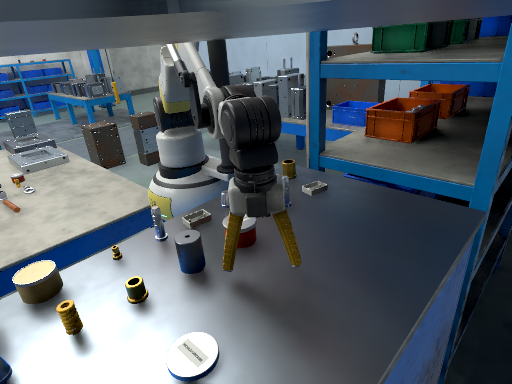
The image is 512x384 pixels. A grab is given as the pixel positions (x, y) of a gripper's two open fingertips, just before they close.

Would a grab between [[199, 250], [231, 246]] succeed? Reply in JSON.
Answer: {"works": false, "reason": "finger_hits_object"}

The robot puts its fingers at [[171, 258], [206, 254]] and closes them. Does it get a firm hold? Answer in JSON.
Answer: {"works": true}

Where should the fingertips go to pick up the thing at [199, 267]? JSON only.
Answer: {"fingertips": [[171, 254], [208, 246]]}

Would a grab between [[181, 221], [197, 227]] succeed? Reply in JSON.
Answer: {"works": true}

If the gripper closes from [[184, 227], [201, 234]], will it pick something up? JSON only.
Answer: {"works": false, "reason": "slips"}

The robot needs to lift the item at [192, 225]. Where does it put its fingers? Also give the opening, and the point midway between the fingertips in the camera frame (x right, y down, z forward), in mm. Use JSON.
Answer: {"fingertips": [[180, 224], [214, 218]], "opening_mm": 83, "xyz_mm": [-142, 72, 800]}

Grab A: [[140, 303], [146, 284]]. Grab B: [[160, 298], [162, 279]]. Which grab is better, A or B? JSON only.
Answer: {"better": "A", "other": "misses"}

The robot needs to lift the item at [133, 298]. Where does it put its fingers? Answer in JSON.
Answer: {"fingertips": [[141, 304], [148, 283]]}

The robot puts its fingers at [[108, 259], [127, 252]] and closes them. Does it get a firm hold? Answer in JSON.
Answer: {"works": true}

